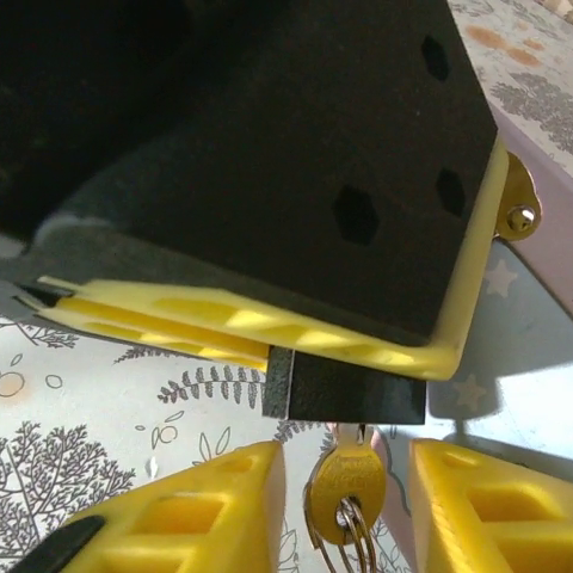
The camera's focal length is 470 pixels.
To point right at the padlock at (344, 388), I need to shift 0.0 in left and 1.0 in up.
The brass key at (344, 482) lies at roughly 3.6 in from the camera.
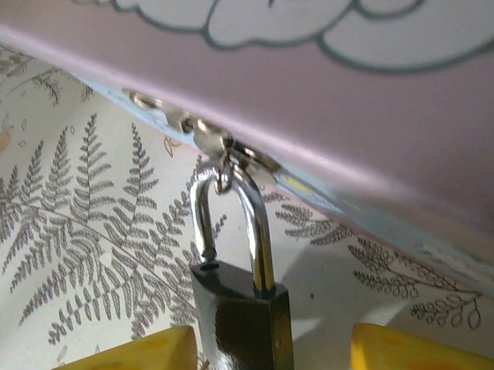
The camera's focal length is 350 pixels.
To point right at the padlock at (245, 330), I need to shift 0.3 in left and 0.4 in up.
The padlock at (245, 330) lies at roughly 3.3 in from the camera.
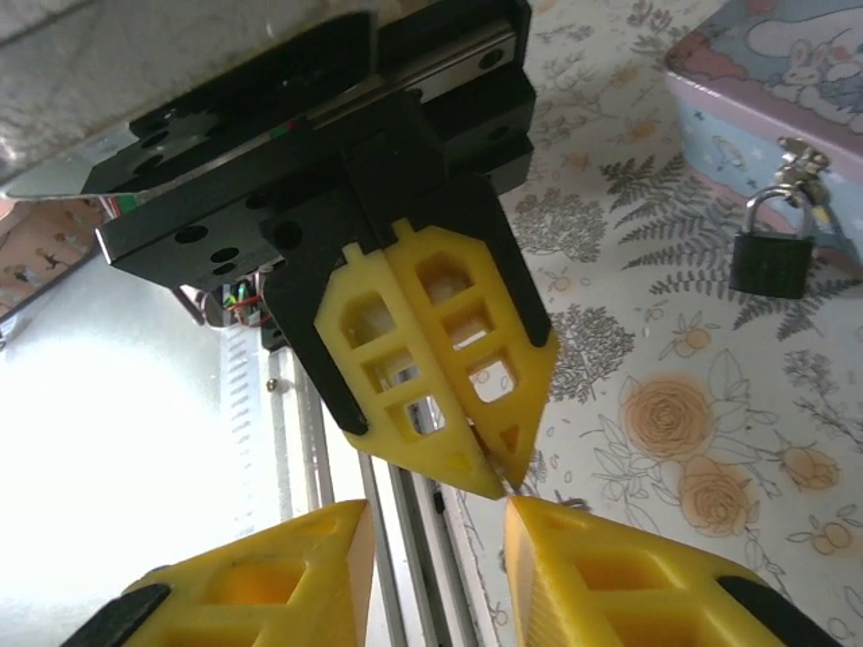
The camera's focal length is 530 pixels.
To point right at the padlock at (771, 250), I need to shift 6.0 in right and 0.1 in up.
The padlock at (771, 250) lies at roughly 9.3 in from the camera.
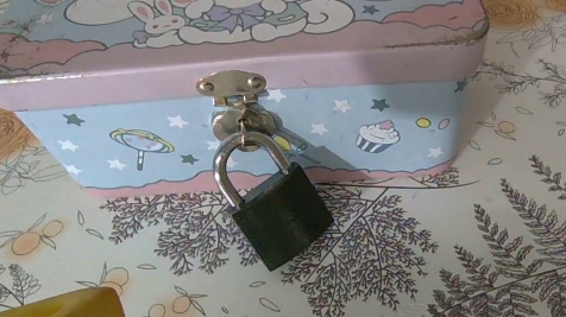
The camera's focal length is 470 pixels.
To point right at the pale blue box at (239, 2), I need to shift 1.6 in left and 1.7 in up.
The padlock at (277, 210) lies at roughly 6.7 in from the camera.
